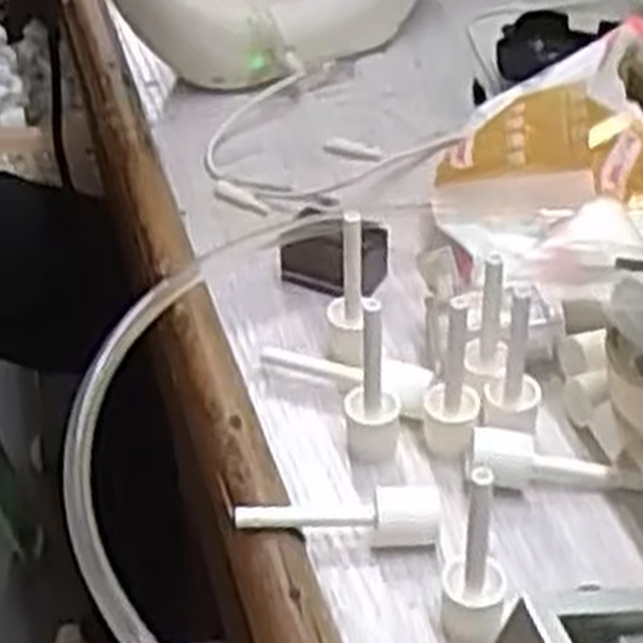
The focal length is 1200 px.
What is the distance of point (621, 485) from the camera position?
1.322 ft

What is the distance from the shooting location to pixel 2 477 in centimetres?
120.7

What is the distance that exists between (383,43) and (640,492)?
1.079 feet

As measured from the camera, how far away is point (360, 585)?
1.264 feet

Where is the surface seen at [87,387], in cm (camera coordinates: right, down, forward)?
(-7.6, 2.1, 38.9)

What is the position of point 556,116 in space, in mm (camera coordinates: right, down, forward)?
(95, -83, 478)

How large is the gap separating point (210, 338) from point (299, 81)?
7.94 inches

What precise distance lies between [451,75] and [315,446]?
264 millimetres

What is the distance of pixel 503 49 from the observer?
1.931 ft

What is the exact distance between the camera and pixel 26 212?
92.0cm

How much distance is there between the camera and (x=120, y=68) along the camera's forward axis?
24.40 inches

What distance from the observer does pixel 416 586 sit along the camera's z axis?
380 millimetres

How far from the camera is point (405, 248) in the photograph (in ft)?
1.671

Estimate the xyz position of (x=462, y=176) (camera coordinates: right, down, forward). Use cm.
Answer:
(5.8, -6.0, 48.9)

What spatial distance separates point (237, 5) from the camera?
0.594m

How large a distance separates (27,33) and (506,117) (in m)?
0.715
